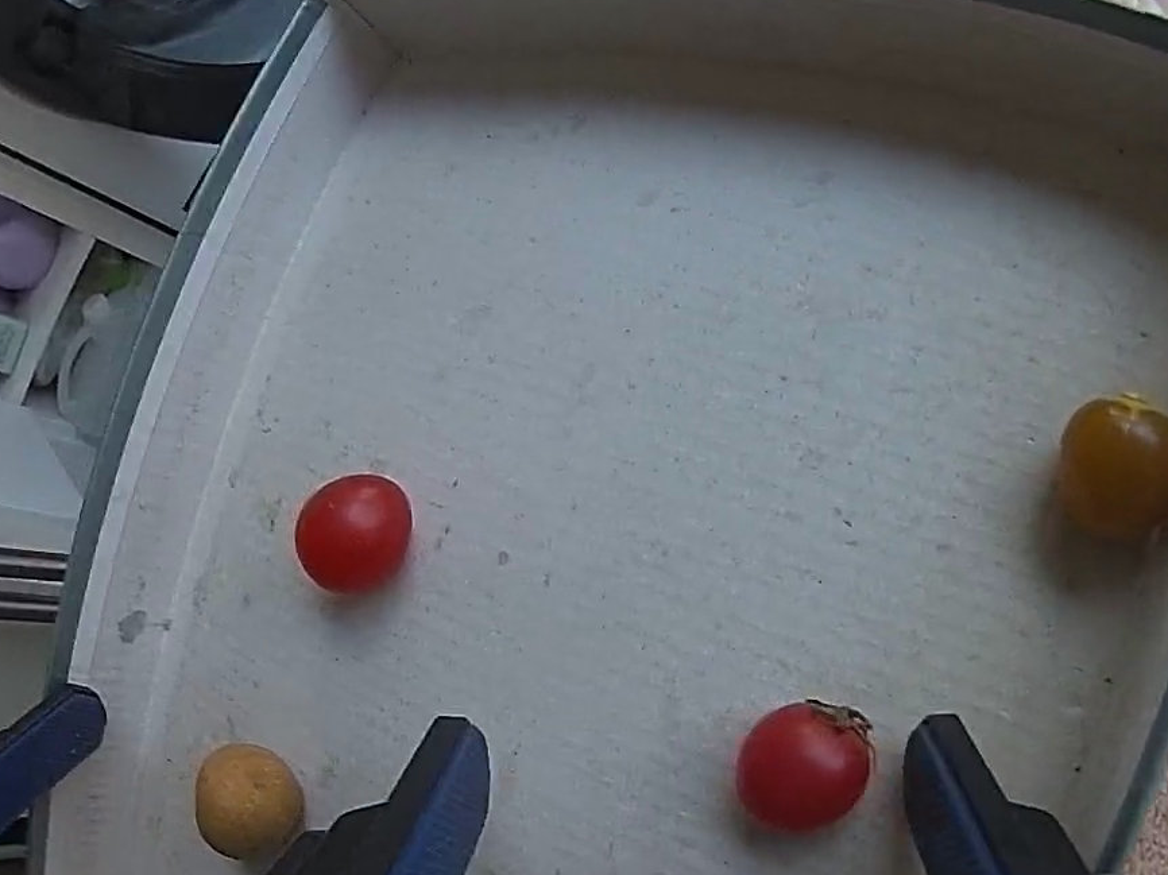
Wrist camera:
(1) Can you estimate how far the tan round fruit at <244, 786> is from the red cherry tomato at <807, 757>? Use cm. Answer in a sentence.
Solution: The real-world distance between the red cherry tomato at <807, 757> and the tan round fruit at <244, 786> is approximately 11.1 cm.
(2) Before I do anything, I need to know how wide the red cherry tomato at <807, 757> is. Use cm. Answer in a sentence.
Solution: The estimated width of the red cherry tomato at <807, 757> is 2.1 cm.
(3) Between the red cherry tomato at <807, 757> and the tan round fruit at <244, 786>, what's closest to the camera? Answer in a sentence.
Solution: Depth-wise, of the red cherry tomato at <807, 757> and the tan round fruit at <244, 786>, the nearer is the red cherry tomato.
